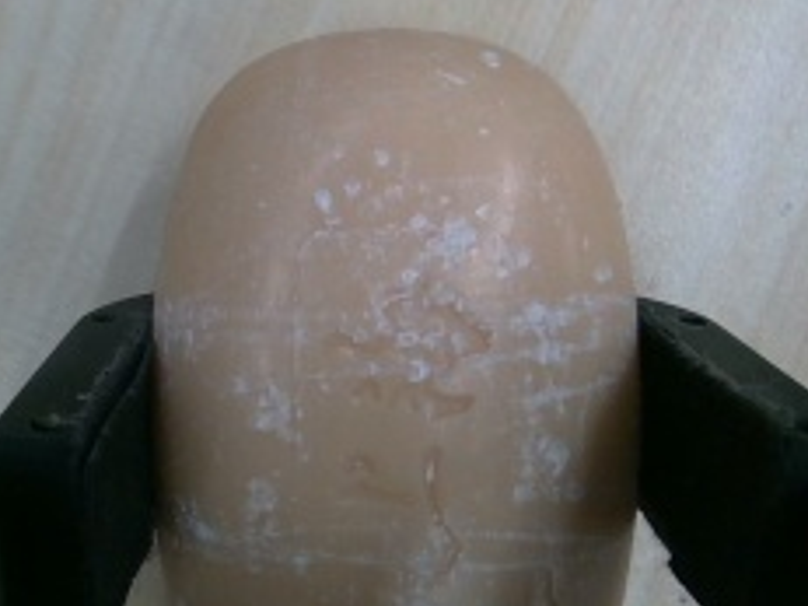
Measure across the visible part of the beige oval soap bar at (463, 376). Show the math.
Actual size ~ 5.1 cm
Edge pixels: (159, 376), (634, 376)
Size in the image = 634 - 159 = 475 px
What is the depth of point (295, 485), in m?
0.074
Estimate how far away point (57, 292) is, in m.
0.115
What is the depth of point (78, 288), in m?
0.115
